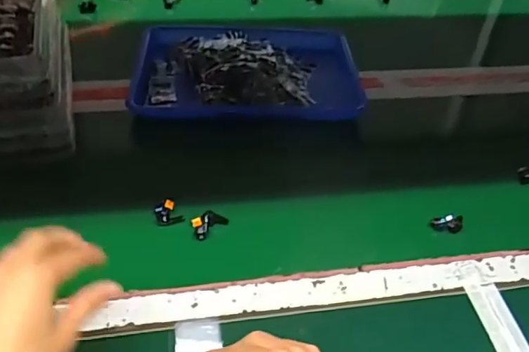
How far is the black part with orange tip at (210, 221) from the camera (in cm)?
59.3
